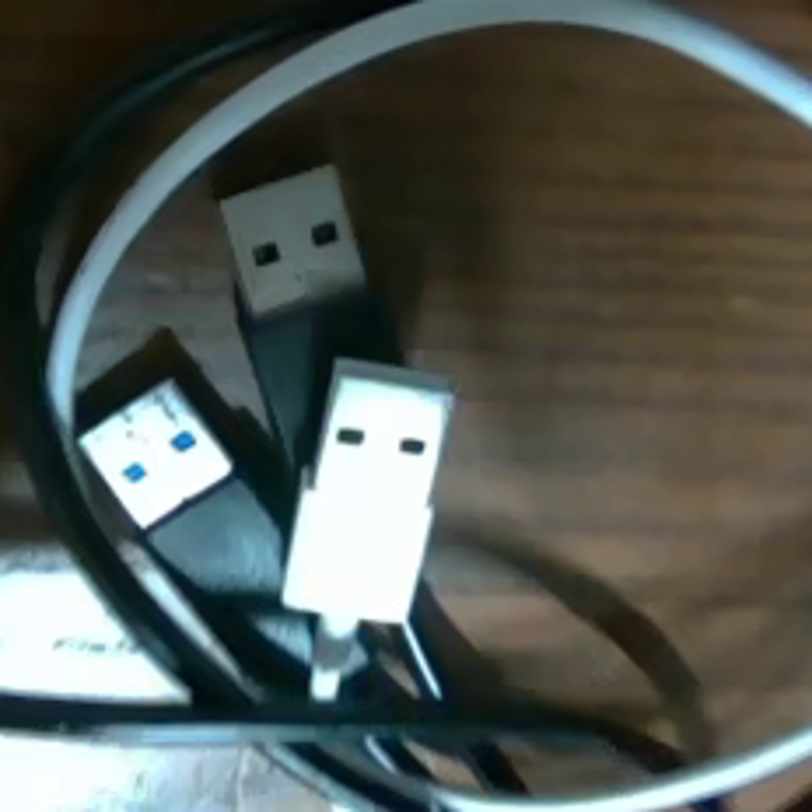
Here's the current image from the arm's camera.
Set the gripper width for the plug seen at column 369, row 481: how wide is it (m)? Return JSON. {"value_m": 0.013}
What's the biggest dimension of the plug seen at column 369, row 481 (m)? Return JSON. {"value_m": 0.026}
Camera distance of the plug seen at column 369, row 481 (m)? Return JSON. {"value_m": 0.113}
